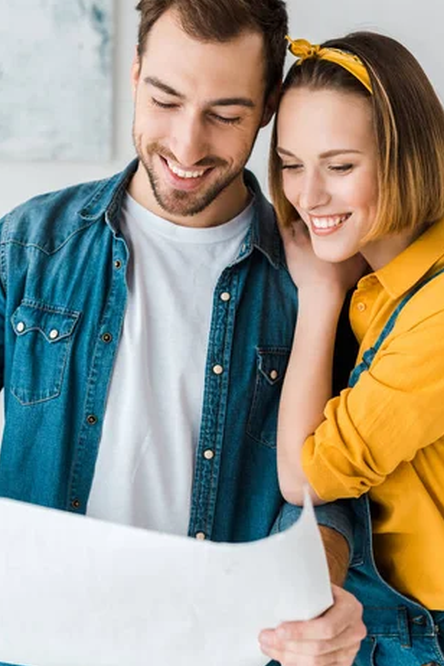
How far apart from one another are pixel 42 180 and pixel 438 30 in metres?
0.97

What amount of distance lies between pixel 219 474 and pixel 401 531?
23cm

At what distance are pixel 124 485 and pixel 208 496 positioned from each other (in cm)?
10

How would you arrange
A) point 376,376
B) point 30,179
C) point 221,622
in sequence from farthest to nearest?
point 30,179 → point 376,376 → point 221,622

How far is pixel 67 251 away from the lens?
1275mm

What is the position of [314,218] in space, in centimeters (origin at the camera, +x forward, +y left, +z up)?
(119, -11, 14)

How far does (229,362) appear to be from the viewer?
49.4 inches

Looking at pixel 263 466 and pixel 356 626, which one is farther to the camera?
pixel 263 466

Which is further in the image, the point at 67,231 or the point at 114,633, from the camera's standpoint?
the point at 67,231

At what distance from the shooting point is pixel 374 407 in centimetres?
109

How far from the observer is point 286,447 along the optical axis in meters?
1.19

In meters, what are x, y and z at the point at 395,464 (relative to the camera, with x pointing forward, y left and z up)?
(1.10, -0.19, -0.14)

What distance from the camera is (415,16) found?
2295mm

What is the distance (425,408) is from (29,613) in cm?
46

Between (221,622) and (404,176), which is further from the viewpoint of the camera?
(404,176)

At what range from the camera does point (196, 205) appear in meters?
1.26

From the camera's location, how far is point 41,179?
2254 millimetres

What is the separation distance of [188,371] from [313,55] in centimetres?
41

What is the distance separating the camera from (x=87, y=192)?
1338 mm

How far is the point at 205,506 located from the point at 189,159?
0.42 meters

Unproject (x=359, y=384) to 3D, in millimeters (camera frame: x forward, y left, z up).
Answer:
(1115, -153, -57)

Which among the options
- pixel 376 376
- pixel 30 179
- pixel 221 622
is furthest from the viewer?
pixel 30 179

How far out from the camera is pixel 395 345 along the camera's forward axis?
1.11m
